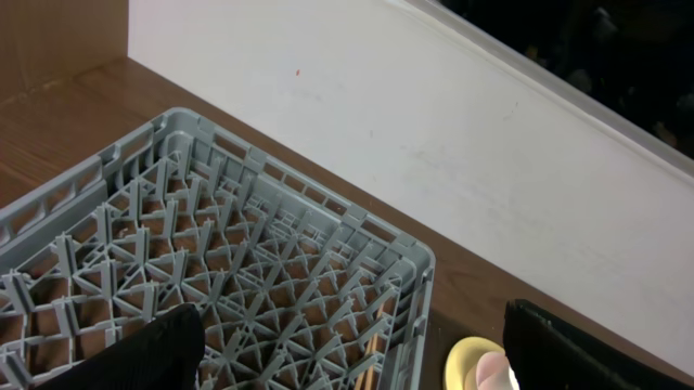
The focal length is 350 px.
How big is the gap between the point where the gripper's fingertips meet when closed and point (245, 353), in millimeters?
411

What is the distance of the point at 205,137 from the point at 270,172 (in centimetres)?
12.1

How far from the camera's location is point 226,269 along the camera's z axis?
20.19 inches

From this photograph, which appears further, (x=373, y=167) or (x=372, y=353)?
(x=373, y=167)

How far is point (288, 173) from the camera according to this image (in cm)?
58.8

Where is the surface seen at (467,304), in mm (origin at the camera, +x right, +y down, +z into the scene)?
(227, 210, 674)

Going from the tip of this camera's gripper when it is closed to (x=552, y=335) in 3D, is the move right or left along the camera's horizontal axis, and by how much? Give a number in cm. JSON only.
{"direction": "right", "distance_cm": 4.4}

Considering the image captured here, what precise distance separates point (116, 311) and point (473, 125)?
0.60 m

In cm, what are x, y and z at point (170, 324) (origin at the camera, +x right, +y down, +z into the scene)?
(-3.9, 2.8, 7.6)

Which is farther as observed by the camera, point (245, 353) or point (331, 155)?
point (331, 155)

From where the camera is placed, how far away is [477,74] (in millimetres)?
572

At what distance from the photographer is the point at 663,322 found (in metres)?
0.75

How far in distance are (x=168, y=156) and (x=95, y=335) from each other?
28.9 cm

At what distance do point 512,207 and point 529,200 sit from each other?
0.03m

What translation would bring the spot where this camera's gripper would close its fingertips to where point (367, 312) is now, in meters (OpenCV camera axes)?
(0.029, 0.151, 0.459)

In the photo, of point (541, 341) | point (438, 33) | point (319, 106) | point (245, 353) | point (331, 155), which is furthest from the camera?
point (331, 155)

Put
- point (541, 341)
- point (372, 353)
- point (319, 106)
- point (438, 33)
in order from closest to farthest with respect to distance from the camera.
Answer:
point (541, 341) < point (372, 353) < point (438, 33) < point (319, 106)

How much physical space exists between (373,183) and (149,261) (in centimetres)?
44.1

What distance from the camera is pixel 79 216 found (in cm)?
46.0

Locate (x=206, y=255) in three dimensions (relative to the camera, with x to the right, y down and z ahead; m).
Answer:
(-0.208, 0.087, 0.511)

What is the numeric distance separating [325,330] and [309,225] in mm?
183

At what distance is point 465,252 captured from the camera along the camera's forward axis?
773mm

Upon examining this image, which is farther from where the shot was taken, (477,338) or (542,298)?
(542,298)

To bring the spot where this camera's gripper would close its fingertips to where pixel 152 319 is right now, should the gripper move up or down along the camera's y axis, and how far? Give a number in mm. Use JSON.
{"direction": "down", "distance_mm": 118}

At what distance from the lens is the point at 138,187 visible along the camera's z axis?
1.719 ft

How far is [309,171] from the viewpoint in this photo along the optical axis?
2.413ft

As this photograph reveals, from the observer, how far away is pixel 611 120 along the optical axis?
1.882 feet
